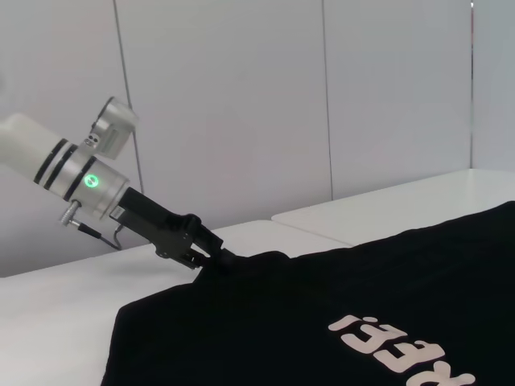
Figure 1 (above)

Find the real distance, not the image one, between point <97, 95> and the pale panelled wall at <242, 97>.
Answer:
Around 256 millimetres, point to point.
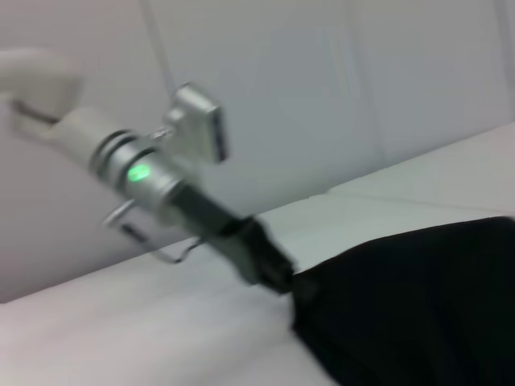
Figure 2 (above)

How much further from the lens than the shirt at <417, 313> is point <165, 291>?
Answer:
189 millimetres behind.
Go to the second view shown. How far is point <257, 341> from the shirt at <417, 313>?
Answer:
That's roughly 131 millimetres.
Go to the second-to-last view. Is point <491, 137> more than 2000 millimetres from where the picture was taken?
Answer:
no
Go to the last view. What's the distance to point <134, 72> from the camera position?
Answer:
Its depth is about 802 millimetres.
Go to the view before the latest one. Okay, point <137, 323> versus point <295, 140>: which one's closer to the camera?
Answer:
Closer: point <137, 323>
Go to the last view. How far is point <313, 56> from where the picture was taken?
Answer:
931 millimetres from the camera.
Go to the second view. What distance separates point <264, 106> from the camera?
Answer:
901 millimetres or so.
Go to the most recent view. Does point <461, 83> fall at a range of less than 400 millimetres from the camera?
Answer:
no
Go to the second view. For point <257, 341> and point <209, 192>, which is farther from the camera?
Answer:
Point <209, 192> is deeper.
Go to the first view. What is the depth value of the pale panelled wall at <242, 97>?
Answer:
Around 900 millimetres.
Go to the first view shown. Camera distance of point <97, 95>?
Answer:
It's about 790 millimetres away.
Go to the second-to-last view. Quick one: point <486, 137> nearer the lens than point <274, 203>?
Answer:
no
